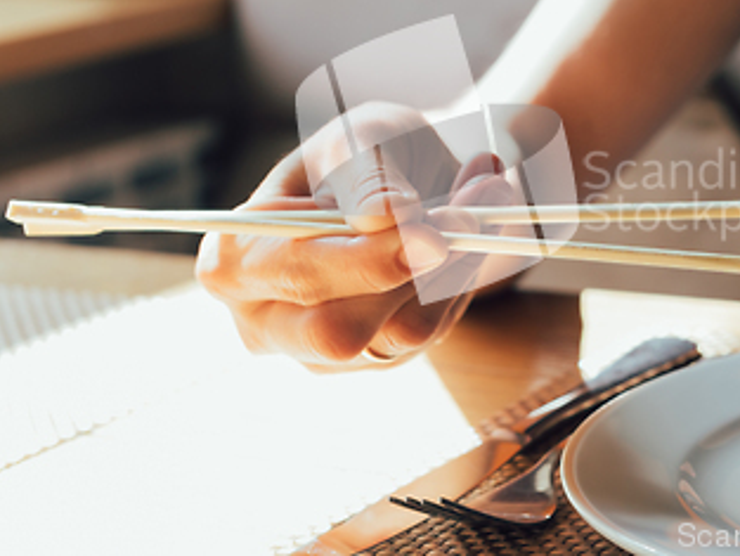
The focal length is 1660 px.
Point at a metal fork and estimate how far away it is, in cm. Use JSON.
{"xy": [504, 498], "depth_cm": 41.3}
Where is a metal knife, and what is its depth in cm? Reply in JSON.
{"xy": [504, 448], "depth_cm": 44.0}
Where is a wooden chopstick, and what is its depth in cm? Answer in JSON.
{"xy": [339, 230], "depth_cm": 43.5}
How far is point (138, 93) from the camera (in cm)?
142.5
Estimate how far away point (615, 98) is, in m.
0.685
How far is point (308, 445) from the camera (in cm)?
46.2
